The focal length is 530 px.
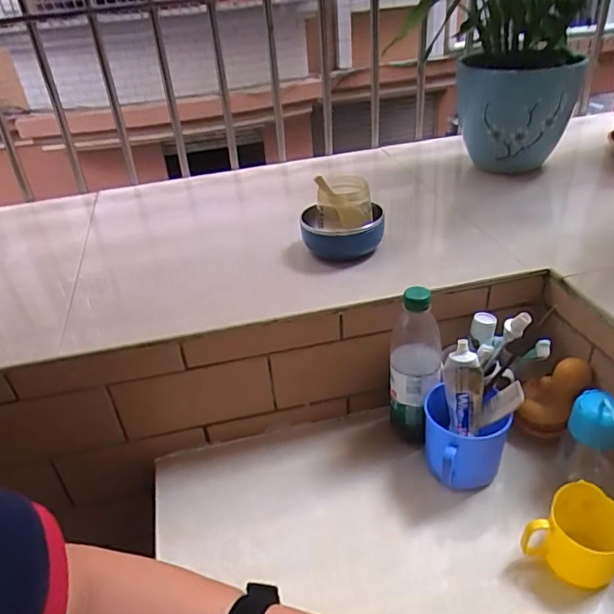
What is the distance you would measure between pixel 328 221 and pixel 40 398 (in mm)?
438

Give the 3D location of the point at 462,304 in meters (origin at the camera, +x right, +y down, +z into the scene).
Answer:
(0.200, -0.004, 0.677)

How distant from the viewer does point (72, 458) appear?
670mm

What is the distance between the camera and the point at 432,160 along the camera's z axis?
1015mm

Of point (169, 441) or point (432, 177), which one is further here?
point (432, 177)

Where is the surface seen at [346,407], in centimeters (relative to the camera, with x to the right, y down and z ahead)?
(5.5, 14.1, 73.7)

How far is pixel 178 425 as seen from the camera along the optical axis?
696 millimetres

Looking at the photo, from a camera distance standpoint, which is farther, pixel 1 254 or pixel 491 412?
pixel 1 254

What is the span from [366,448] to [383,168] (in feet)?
1.793

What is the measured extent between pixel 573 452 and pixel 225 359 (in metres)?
0.431

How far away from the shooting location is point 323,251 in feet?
2.411

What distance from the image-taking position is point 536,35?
2.778 ft

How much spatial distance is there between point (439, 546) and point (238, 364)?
313mm

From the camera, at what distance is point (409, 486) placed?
65.1 centimetres

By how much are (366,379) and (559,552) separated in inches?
11.64

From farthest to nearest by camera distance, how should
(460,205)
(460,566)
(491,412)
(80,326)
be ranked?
(80,326), (460,205), (491,412), (460,566)

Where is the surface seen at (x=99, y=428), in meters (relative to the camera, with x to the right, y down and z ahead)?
(-0.263, 0.153, 0.667)

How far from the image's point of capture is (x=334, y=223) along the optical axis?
757 millimetres

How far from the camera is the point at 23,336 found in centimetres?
107.6

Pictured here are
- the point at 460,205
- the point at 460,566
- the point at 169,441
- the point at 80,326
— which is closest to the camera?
the point at 460,566

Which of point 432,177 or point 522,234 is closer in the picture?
point 522,234

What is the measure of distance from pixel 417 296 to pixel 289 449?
0.902 ft

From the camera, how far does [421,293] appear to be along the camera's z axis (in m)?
0.598
